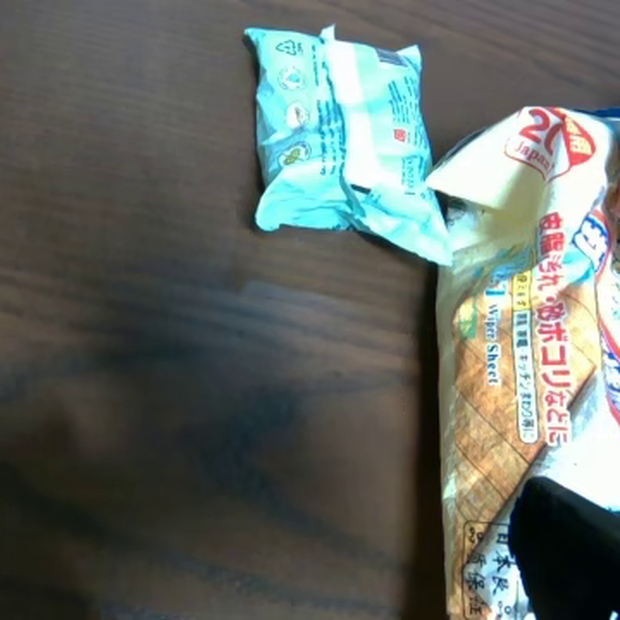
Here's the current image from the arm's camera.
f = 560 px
Query: What's the remaining forward stroke to the chip bag at (564, 345)?
(A) 8 centimeters
(B) 26 centimeters
(C) 14 centimeters
(D) 47 centimeters
Result: (A) 8 centimeters
Query: Is the chip bag at (564, 345) left or right of the robot hand?
(A) right
(B) left
Result: (A) right
